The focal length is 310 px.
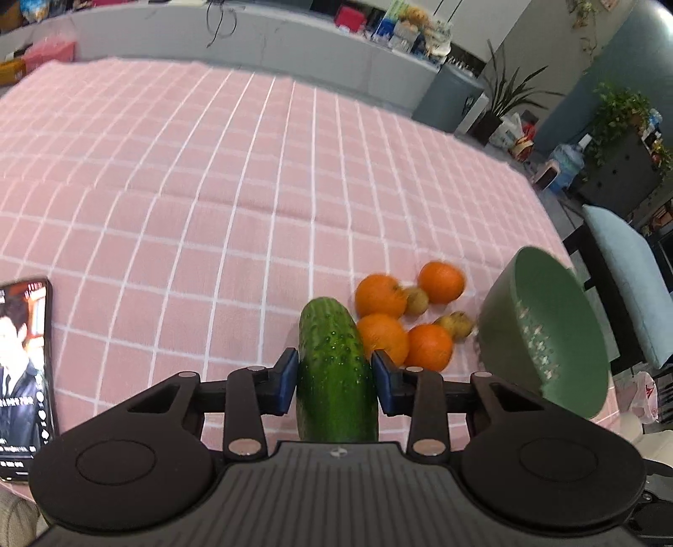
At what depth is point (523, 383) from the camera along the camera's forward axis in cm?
22.1

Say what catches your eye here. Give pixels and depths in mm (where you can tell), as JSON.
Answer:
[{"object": "pink checked tablecloth", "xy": [189, 189], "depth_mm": 271}, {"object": "phone", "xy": [23, 370]}, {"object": "light blue chair", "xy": [627, 274]}, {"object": "green cucumber", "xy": [335, 366], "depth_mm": 125}]

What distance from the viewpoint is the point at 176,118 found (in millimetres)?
322

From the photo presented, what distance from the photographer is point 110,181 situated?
0.24 meters

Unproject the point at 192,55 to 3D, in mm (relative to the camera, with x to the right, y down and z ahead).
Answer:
(-752, -1158, 1171)

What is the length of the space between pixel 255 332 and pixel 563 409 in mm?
205

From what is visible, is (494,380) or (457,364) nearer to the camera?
(494,380)

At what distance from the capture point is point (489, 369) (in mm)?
263

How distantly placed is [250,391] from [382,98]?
1.82 meters

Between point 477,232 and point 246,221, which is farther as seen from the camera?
point 477,232

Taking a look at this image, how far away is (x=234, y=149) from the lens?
32.3cm

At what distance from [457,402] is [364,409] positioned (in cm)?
3.7

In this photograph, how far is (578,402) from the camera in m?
0.25

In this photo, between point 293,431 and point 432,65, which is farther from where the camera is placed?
point 432,65

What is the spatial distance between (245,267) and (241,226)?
0.147 feet

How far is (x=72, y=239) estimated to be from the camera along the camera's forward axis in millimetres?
197

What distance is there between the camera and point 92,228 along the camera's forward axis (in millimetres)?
211

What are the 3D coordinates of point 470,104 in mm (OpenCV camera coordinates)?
(683, -916, 1340)
